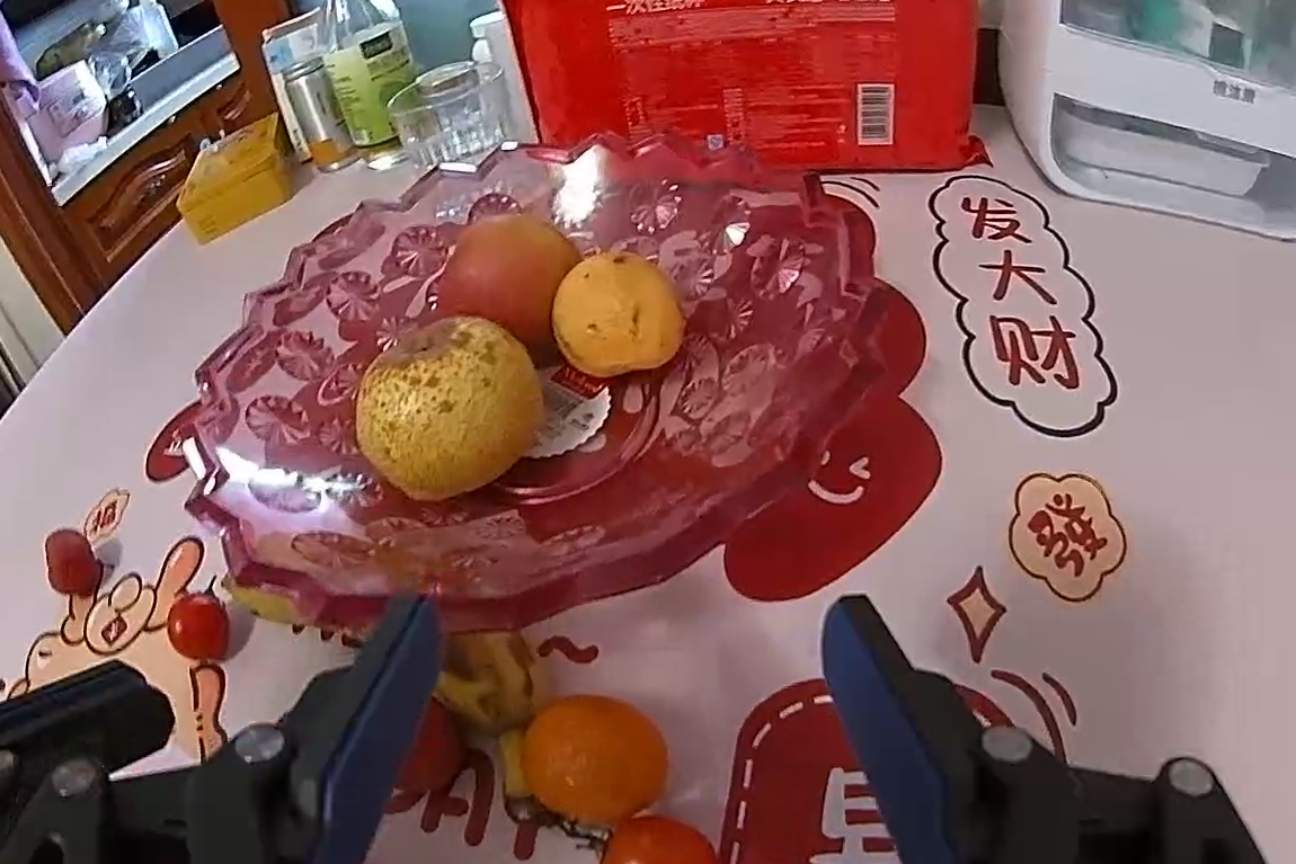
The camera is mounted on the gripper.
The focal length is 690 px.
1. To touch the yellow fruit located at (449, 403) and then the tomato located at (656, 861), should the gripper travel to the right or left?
right
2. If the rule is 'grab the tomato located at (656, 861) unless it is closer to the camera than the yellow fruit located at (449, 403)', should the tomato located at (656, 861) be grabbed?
no
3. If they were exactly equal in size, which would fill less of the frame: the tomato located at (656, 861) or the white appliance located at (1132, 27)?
the white appliance
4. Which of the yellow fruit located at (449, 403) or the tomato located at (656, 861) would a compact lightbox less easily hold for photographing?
the yellow fruit
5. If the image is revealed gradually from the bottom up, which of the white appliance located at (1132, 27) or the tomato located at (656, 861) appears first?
the tomato
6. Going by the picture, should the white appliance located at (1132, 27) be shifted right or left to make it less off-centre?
left
